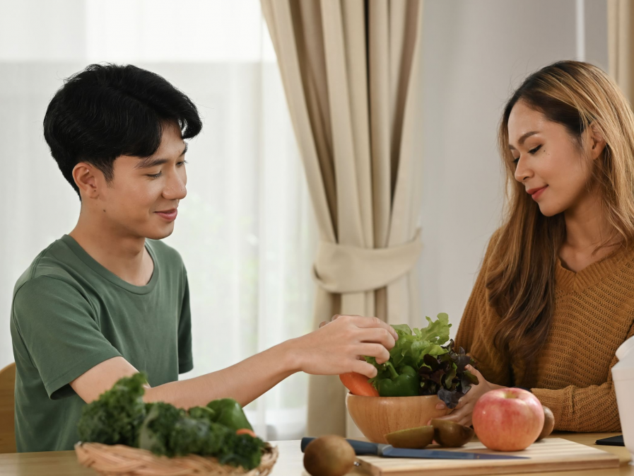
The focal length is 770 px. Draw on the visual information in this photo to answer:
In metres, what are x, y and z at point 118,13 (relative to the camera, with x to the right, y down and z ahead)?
(-0.72, -0.82, 2.78)

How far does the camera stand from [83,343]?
1.45 metres

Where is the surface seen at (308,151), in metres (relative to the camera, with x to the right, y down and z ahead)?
(-0.03, -0.32, 2.80)

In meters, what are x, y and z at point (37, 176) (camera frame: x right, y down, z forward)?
(-1.00, -0.22, 2.75)

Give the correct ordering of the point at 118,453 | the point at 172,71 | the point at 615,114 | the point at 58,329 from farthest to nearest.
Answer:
the point at 172,71 > the point at 615,114 > the point at 58,329 > the point at 118,453

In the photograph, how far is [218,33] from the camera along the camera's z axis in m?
2.84

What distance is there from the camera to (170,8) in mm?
2807

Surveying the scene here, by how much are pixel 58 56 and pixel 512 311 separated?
73.9 inches

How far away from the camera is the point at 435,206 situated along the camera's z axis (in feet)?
10.1

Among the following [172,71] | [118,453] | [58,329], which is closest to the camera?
[118,453]

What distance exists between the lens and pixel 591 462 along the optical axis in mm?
1186

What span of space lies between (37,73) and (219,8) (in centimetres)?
70

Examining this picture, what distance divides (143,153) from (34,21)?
141 centimetres

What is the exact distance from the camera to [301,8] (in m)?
2.86

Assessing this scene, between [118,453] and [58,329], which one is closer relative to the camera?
[118,453]

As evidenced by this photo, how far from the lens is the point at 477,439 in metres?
1.40

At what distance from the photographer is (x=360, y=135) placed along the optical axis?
9.39ft

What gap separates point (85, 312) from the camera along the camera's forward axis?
154cm

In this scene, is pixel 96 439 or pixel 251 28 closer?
pixel 96 439

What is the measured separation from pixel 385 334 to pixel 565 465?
36 centimetres

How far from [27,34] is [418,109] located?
1.47 meters

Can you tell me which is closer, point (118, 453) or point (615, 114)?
point (118, 453)

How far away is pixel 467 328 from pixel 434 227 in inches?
45.2
